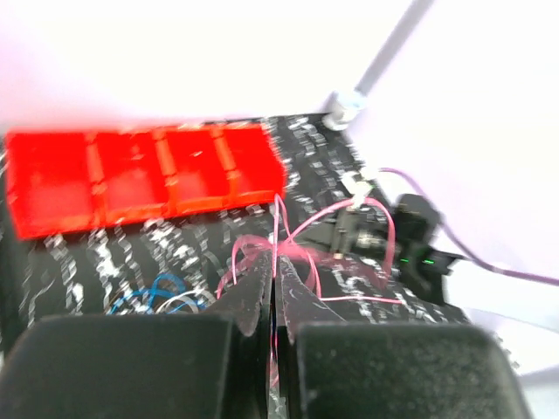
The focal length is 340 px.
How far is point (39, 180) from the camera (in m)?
0.609
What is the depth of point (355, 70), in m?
0.934
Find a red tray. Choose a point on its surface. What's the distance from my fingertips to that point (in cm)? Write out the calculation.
Where the fingertips would meet: pixel (276, 256), depth ≈ 14.9 cm
Red tray: pixel (101, 181), depth ≈ 57.4 cm
Forward = object depth − fingertip depth = 57.4 − 14.9 = 42.5 cm
Right of the fingertips ≈ -30.2 cm
Down from the fingertips ≈ -7.3 cm
Distance = √(forward² + right² + down²) = √(42.5² + (-30.2)² + (-7.3)²) = 52.6 cm
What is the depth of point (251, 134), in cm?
79.5
